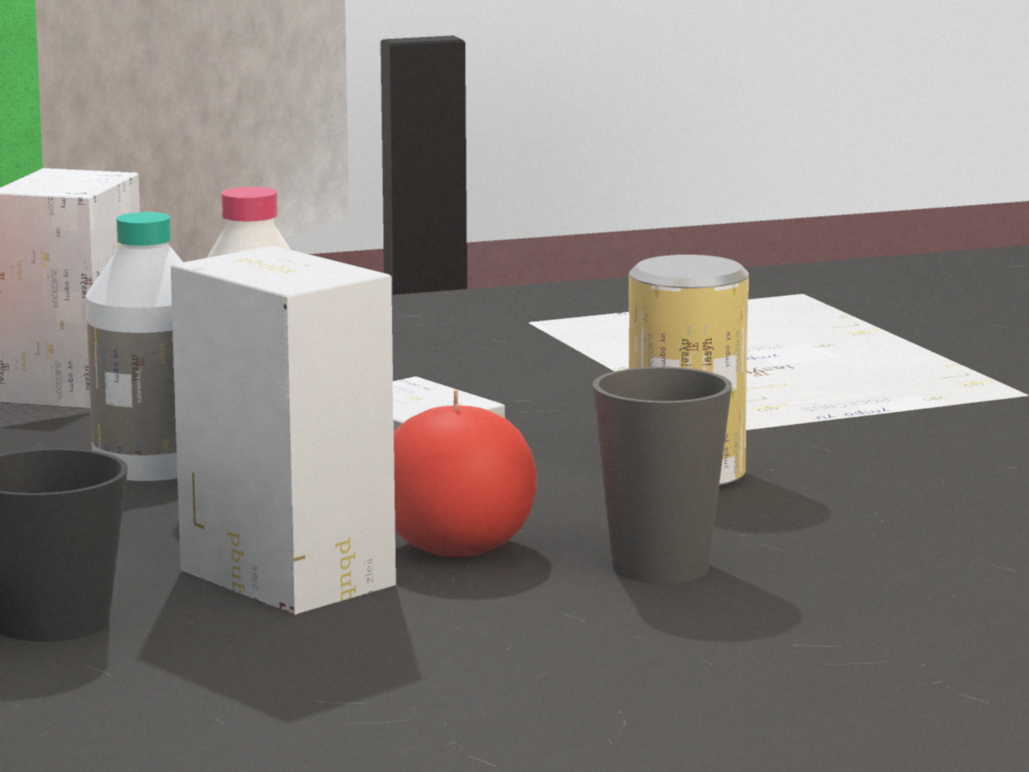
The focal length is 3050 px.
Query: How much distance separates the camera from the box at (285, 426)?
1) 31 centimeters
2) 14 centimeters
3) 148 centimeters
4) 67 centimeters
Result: 3
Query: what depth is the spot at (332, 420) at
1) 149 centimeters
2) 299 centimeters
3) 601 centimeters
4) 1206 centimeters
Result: 1
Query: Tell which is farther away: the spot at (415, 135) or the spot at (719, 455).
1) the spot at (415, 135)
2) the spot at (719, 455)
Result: 1
